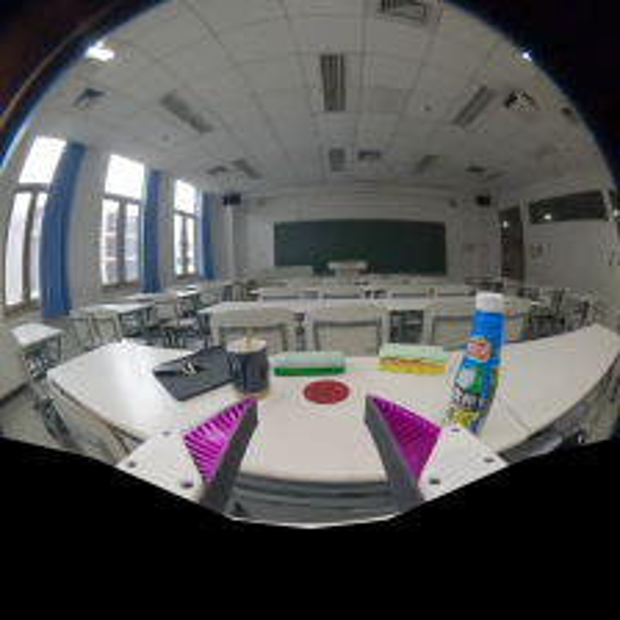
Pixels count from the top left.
- Range to the tall bottle at (480,363)?
- 0.23 metres
- Range to the chalkboard at (358,244)?
- 5.86 metres
- Range to the dark cup at (247,363)?
- 0.40 metres
- Range to the white desk at (327,444)?
- 0.30 metres
- Range to the red round coaster at (327,394)?
- 0.43 metres
- Range to the dark notebook at (197,375)?
- 0.51 metres
- closest to cam between the point at (416,336) and the point at (156,239)?
- the point at (416,336)
